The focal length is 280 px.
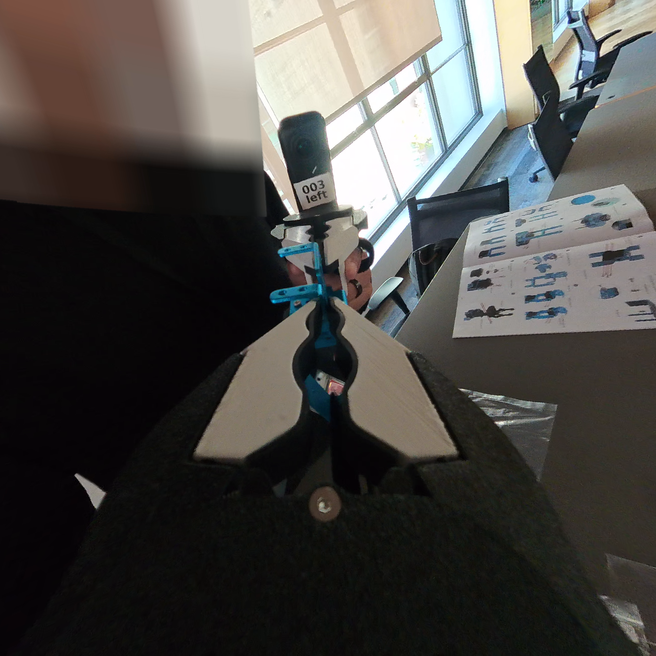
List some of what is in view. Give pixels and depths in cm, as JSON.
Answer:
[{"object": "open instruction booklet", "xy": [554, 262], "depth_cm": 50.1}, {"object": "bracket assembly", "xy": [298, 295], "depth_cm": 14.3}]

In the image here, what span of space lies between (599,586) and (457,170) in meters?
3.817

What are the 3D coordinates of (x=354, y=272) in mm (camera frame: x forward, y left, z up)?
(225, -22, 45)

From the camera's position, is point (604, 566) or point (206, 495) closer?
point (206, 495)

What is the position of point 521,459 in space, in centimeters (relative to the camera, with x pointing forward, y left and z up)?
(6.3, -4.4, -3.0)

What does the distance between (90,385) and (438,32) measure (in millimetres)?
4010

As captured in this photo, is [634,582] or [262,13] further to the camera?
[262,13]

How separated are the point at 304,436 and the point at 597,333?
49.1cm

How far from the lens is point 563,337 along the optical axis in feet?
1.318

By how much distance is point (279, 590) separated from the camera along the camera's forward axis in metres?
0.041

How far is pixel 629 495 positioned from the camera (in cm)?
26.4

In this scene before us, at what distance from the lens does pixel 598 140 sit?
1.285m

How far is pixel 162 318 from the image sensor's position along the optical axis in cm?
30.3

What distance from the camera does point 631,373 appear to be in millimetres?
331

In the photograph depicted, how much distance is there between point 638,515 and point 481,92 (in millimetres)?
5267

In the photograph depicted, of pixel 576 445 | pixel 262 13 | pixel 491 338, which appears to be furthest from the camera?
pixel 262 13

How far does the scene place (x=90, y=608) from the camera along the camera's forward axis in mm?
40

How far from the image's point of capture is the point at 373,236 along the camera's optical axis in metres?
2.757
